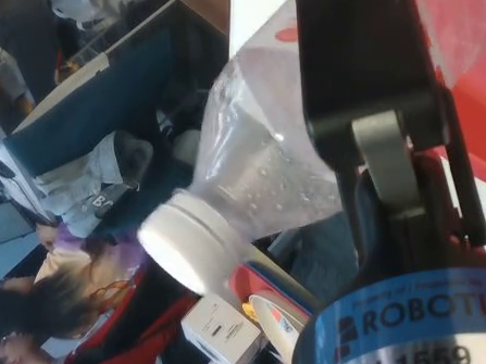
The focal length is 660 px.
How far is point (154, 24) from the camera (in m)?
2.17
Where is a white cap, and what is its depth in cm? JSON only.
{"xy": [187, 237], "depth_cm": 19.8}
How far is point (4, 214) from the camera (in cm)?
299.2
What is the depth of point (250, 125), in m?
0.20
